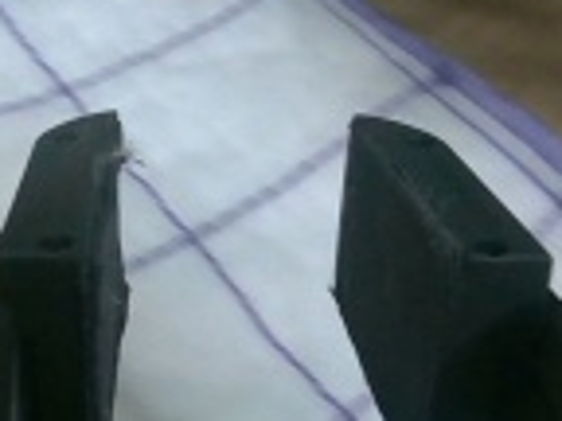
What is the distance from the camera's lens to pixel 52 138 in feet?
0.301

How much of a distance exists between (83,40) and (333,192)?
7.0 cm

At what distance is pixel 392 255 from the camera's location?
0.294ft

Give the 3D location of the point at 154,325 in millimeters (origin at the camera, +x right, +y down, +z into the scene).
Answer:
(-25, 23, 167)

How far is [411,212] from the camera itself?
0.086 m

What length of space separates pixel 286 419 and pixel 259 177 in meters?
0.062

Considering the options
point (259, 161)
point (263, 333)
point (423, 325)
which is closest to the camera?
point (423, 325)

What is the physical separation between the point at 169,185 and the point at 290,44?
0.207 feet

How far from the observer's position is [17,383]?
2.56 inches

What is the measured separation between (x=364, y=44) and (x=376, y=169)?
149mm

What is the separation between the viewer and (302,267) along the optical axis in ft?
0.617

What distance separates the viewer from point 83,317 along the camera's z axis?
0.240 feet

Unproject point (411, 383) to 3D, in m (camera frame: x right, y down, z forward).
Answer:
(0.012, 0.017, 0.085)

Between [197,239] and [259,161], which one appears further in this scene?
[259,161]

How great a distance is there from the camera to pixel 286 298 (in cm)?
18.1

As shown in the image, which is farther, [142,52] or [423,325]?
[142,52]

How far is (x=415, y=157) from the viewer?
0.093 meters

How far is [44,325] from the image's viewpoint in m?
0.072

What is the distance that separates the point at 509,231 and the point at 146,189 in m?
0.116

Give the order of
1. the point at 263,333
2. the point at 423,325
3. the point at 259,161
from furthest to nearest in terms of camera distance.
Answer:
the point at 259,161
the point at 263,333
the point at 423,325

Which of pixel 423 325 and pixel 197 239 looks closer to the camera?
pixel 423 325

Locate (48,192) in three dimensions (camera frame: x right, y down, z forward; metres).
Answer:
(-0.023, -0.002, 0.081)

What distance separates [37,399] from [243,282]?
0.107 metres
